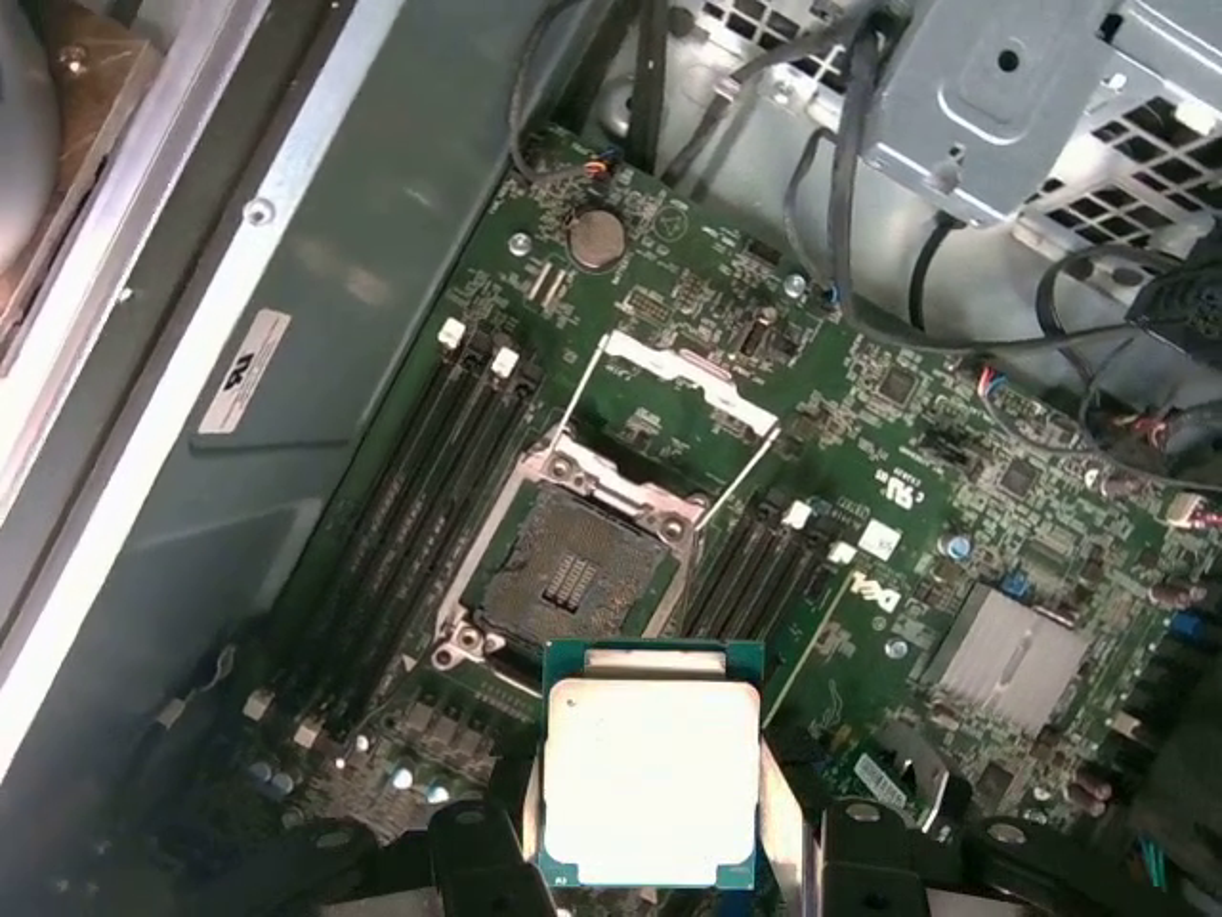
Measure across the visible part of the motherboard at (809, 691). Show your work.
True span ≈ 30.8 cm
Endpoints: (358, 454), (1061, 824)
Span in the image = √((1061 - 358)² + (824 - 454)²) = 794 px
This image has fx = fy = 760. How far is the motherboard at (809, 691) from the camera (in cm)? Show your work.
Depth = focal length · true span / span in the image = 760 · 30.8 / 794 = 29.5 cm
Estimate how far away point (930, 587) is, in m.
0.287
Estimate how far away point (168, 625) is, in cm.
20.5
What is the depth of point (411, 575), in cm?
28.0
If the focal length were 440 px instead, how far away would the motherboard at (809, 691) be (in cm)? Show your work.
Depth = focal length · true span / span in the image = 440 · 30.8 / 794 = 17.1 cm
